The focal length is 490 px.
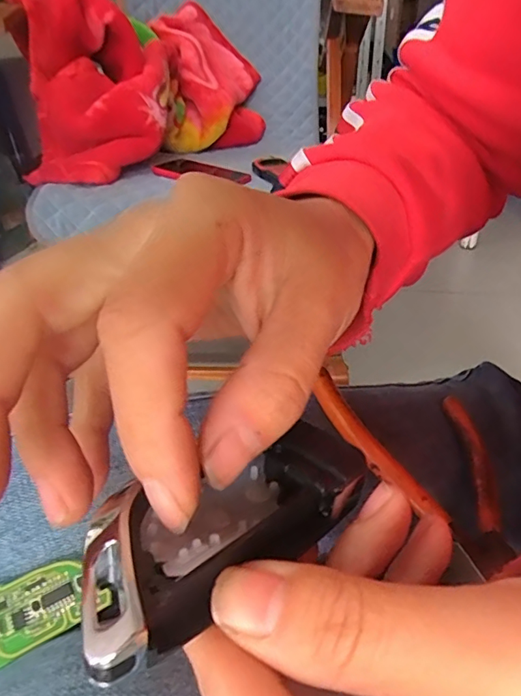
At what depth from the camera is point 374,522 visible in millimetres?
117

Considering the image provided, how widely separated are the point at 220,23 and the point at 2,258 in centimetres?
75.1

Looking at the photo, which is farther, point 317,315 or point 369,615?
point 317,315

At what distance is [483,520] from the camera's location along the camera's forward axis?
210mm

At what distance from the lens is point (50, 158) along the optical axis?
759mm

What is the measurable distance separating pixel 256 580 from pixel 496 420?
0.238 metres

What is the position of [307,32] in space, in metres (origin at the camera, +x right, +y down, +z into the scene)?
(0.105, -0.705, 1.103)

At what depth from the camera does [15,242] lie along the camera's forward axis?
121.5 centimetres

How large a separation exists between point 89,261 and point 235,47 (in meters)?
1.173

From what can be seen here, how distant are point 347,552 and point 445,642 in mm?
39

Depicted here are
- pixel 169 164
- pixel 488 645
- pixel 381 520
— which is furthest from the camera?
pixel 169 164

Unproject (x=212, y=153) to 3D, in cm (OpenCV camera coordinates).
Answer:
(-9.6, -39.5, 100.5)

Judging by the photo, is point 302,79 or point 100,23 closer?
point 100,23

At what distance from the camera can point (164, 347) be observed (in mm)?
98

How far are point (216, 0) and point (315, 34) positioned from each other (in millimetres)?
236

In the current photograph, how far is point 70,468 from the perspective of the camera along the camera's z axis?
0.118 meters

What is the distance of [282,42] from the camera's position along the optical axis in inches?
44.26

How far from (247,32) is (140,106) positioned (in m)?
0.520

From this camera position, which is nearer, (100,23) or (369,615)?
(369,615)

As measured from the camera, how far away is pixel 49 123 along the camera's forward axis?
736 millimetres

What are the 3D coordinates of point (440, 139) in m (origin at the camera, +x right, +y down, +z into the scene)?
(0.093, -0.107, 0.252)

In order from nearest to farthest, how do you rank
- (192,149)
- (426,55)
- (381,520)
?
(381,520)
(426,55)
(192,149)

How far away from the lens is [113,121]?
0.756m
